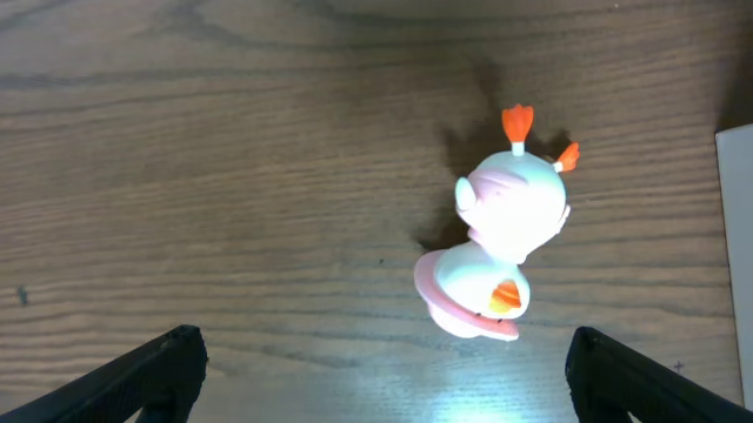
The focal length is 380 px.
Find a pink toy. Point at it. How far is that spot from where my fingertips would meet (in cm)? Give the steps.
Where the fingertips would meet: pixel (375, 347), depth ≈ 9.5 cm
Pink toy: pixel (511, 206), depth ≈ 19.0 cm
Forward = object depth − fingertip depth = 19.0 − 9.5 = 9.5 cm
Right of the fingertips ≈ 6.6 cm
Down from the fingertips ≈ -3.7 cm
Straight-line distance = √(forward² + right² + down²) = √(9.5² + 6.6² + (-3.7)²) = 12.1 cm
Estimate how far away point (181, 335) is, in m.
0.088
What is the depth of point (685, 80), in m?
0.222
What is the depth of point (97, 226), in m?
0.278
